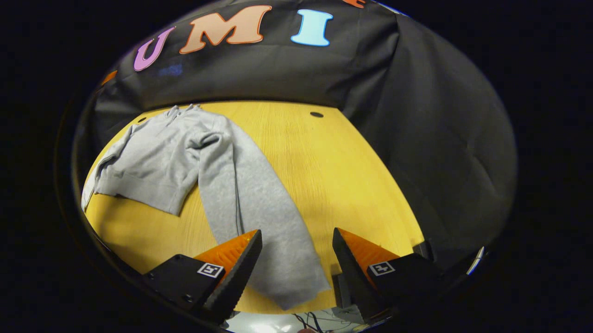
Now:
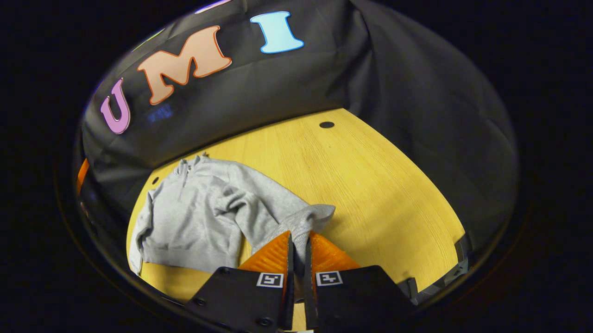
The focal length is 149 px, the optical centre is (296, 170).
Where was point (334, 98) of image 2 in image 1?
[333, 97]
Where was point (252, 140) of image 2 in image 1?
[245, 107]
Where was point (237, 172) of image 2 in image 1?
[222, 122]
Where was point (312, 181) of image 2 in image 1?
[285, 146]
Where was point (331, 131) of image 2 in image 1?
[319, 119]
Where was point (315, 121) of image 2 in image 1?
[307, 109]
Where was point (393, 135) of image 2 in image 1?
[373, 147]
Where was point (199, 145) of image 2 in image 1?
[196, 100]
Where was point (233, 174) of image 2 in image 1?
[217, 123]
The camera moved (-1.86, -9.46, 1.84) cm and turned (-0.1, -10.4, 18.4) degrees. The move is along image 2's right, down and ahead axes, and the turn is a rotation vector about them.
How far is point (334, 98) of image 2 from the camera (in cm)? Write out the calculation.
Same point in image 1: (333, 97)
Lens distortion: too large to triangulate
Estimated depth ≈ 58.5 cm
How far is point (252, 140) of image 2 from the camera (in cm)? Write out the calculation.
Same point in image 1: (245, 107)
Lens distortion: too large to triangulate
Estimated depth ≈ 55.3 cm
